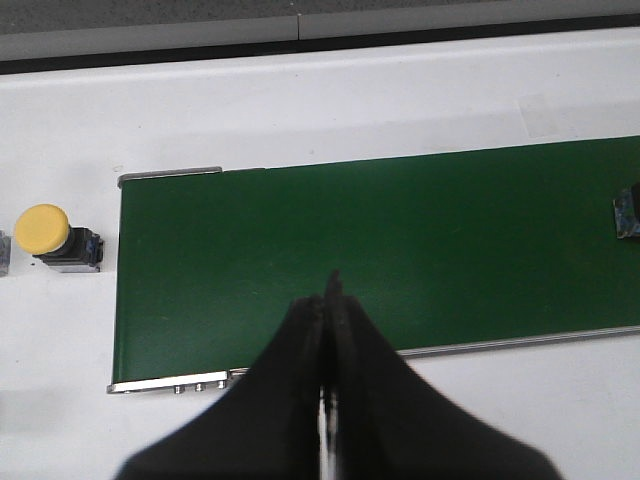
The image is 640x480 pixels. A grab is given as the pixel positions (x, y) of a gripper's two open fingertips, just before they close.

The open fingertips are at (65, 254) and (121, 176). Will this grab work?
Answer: No

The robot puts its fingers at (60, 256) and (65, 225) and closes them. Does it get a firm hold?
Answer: No

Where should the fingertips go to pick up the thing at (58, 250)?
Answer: [[56, 280], [68, 203]]

